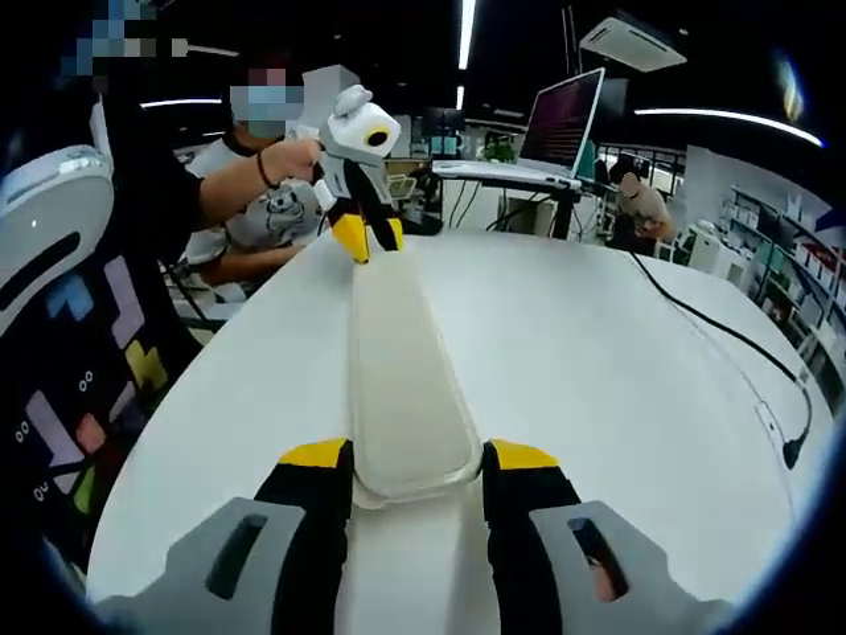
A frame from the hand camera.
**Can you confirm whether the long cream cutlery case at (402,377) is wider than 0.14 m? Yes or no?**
No

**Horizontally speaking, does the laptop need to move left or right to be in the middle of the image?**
left

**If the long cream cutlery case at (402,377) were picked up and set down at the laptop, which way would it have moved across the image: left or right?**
right

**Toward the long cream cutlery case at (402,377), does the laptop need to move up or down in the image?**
down

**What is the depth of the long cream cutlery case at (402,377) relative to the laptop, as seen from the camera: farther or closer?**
closer

